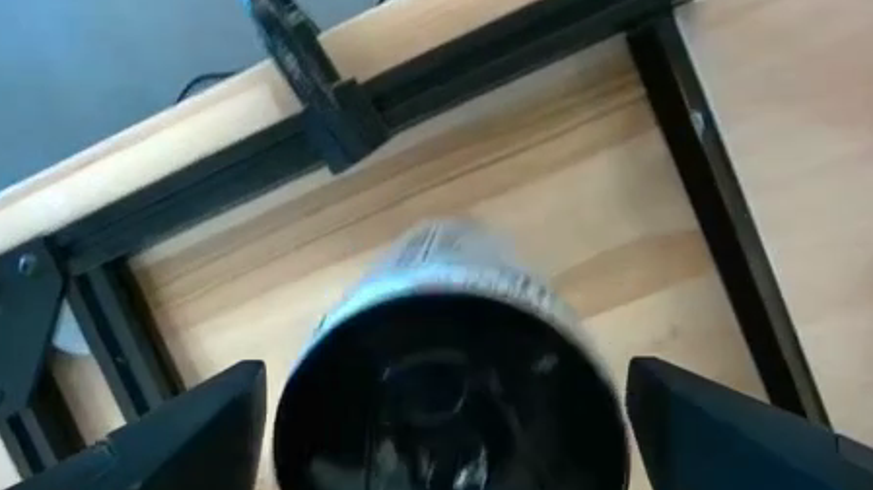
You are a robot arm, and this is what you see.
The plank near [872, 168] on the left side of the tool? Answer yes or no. no
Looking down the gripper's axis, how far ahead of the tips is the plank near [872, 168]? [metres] 0.12
